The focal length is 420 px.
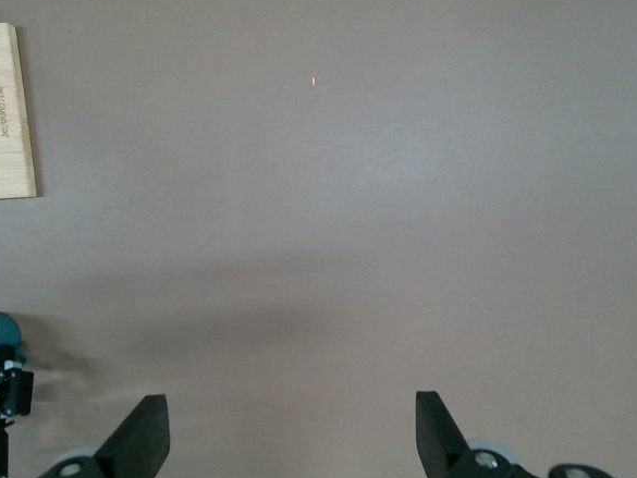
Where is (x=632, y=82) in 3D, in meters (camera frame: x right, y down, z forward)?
(0.426, -0.213, 0.569)

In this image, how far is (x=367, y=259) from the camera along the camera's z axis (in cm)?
60.6

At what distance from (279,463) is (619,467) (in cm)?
52.0

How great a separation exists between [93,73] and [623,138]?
0.742m

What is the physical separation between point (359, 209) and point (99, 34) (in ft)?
1.424

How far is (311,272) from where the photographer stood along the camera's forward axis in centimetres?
61.0

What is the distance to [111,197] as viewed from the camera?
607 millimetres

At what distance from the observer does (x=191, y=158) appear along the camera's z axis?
1.961ft

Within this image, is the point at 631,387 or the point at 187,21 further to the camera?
the point at 631,387

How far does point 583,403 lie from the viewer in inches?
24.40

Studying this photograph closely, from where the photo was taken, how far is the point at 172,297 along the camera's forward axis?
621 mm

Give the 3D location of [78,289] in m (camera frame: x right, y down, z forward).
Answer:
(-0.356, 0.075, 0.623)

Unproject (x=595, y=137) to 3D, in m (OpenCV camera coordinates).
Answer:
(0.382, -0.140, 0.578)

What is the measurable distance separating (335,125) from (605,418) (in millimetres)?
593

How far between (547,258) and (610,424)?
0.276 meters

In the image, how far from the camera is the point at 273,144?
0.592 meters

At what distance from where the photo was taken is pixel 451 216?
596 millimetres

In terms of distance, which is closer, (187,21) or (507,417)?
(187,21)

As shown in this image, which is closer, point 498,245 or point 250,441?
point 498,245

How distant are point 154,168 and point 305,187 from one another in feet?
0.713

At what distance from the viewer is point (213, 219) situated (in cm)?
60.6
